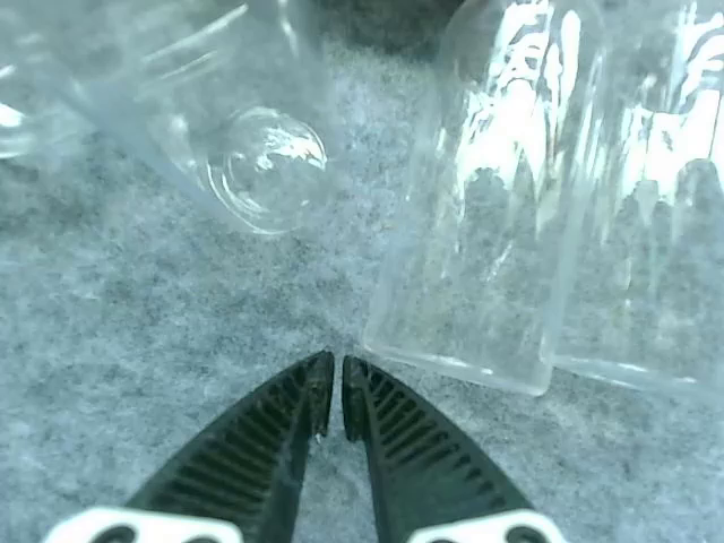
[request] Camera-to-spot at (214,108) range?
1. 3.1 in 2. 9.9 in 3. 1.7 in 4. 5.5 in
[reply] 4
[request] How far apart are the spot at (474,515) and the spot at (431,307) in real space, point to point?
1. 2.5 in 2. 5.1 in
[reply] 1
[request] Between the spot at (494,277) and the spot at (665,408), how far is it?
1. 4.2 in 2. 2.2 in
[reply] 2
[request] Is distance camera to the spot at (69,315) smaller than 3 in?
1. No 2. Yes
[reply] 1
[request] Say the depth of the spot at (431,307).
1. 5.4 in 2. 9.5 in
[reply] 1
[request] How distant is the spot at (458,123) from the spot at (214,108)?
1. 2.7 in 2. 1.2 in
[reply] 1
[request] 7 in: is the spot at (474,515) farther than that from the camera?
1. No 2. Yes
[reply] 1
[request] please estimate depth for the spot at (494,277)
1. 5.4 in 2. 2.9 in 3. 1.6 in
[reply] 1
